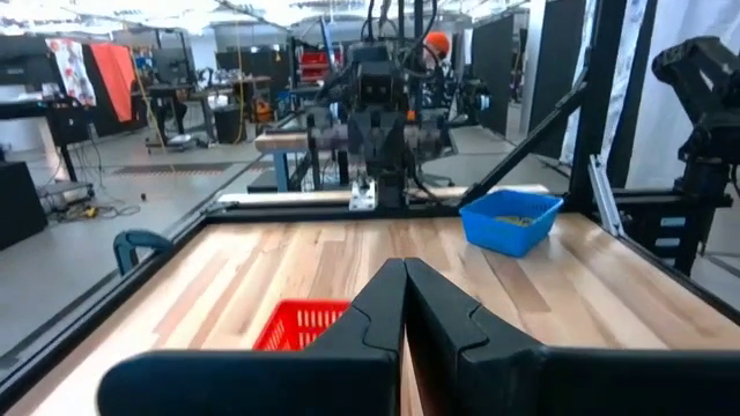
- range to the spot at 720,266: 2.07 m
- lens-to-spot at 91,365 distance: 0.38 m
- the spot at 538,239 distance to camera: 0.59 m
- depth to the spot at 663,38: 2.53 m
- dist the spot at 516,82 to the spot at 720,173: 4.16 m
